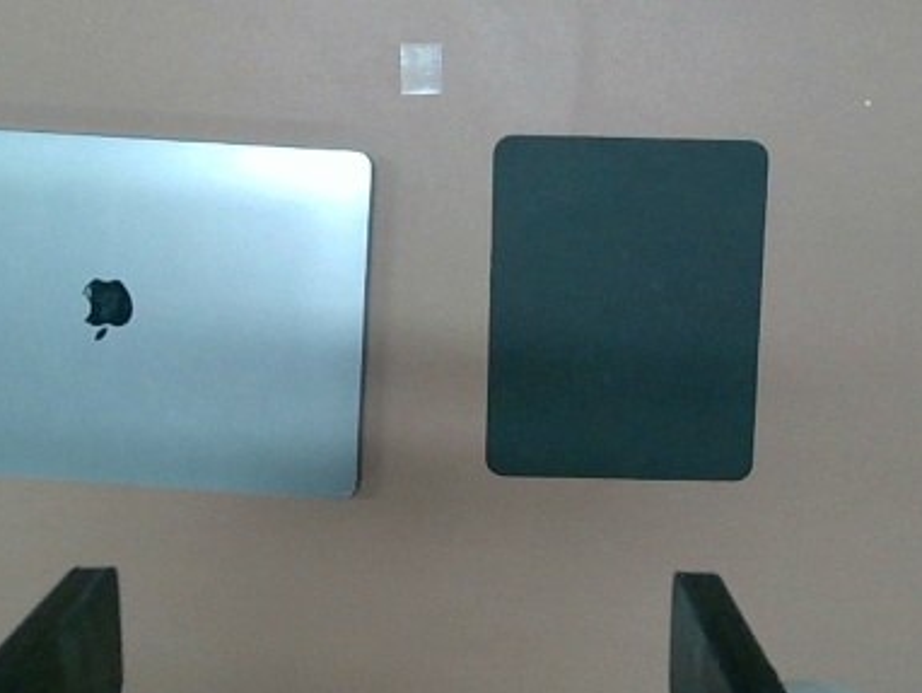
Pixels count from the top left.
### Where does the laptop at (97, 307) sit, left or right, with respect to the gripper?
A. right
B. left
B.

